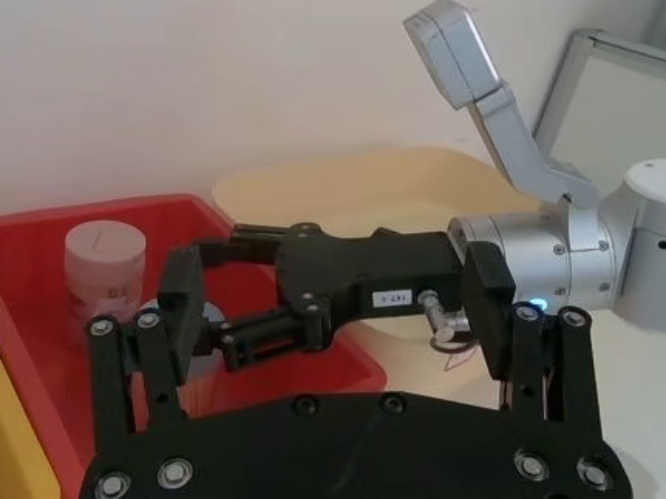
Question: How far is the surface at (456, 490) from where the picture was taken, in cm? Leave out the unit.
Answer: 11

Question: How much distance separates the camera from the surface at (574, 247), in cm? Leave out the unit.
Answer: 31

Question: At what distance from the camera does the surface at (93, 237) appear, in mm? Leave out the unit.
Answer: 410

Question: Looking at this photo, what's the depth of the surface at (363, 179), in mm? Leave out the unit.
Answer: 683

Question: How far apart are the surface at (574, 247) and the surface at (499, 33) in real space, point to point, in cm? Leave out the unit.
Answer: 53

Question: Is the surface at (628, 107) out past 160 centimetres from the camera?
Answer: nope

